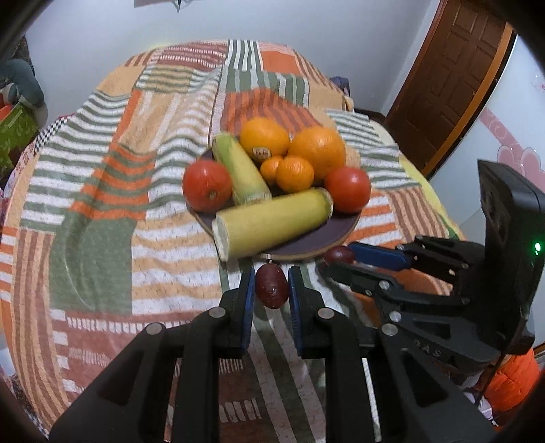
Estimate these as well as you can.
1. Guess how far pixel <370, 288> is from the lens. Measure in centimetres. Tell me briefly.
It's 12.6cm away.
2. Compare pixel <427, 97> with pixel <329, 285>: which one is closer to the camera? Tell me briefly.
Pixel <329, 285>, by the look of it.
3. pixel <143, 163> or pixel <330, 312> nearer to camera
Tell me briefly.
It looks like pixel <330, 312> is nearer.
4. how far between pixel <370, 288> and pixel <329, 285>
Measure in centimetres. Tell me briefly.
~5.3cm
5. Can you estimate how far pixel <321, 166> is from pixel <143, 163> (centimetres)? Tell me briefly.
Approximately 21.7cm.
6. Pixel <155, 331> is how far from the camera (centimetres)? Tell me briefly.
Depth: 6.1cm.
